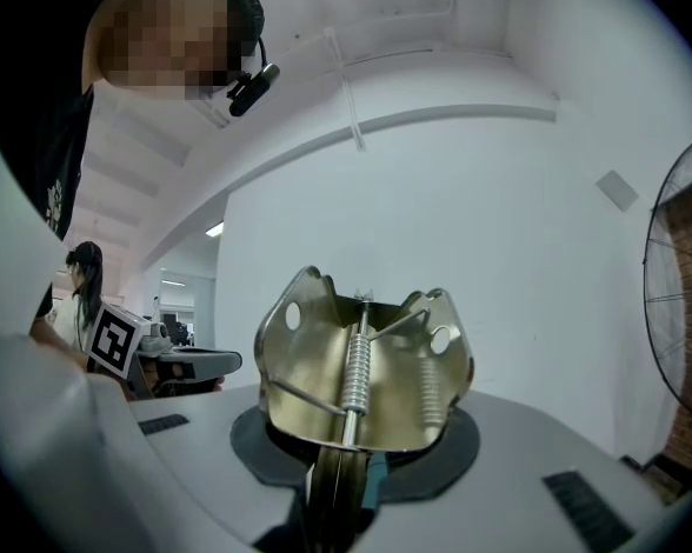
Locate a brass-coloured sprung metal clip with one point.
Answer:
(363, 360)

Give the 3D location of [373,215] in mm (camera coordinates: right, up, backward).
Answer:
(114, 256, -721)

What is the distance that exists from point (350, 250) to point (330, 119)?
2.811ft

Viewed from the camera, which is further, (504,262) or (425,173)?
(425,173)

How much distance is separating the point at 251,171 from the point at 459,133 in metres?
1.244

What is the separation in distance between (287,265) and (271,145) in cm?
89.5

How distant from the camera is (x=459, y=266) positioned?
56.6 cm

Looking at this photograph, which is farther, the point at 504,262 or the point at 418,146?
the point at 418,146

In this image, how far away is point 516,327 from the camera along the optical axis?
0.452m

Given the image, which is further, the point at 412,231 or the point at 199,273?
the point at 199,273

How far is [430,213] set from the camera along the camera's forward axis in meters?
0.638

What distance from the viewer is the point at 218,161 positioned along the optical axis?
4.347 ft

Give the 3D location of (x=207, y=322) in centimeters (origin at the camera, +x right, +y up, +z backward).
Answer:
(-329.6, -107.1, -360.1)

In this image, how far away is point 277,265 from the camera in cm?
85.4

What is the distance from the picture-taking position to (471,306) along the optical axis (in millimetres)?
528

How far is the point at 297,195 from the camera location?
894 millimetres

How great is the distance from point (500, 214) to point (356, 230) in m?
0.594

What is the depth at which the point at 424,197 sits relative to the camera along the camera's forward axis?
0.657m
